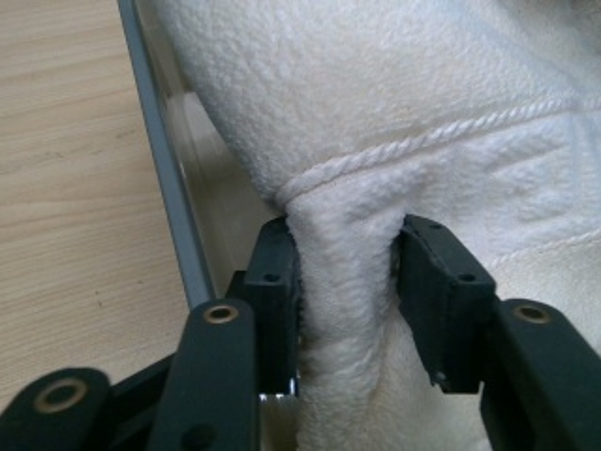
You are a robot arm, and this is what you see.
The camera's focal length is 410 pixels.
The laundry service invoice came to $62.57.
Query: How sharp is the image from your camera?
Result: Slightly soft and a bit grainy.
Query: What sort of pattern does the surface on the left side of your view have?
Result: It has a light wood-grain pattern.
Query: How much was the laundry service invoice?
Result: The laundry service invoice was $62.57.
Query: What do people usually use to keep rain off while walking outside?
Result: An umbrella
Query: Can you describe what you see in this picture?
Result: My black gripper jaws are pinching a fold of pale fabric that looks like a towel, beside a grey-edged container on a wood-grain surface.
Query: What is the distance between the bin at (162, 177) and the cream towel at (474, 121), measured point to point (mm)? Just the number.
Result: 79
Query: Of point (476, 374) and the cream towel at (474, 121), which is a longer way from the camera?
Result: cream towel at (474, 121)
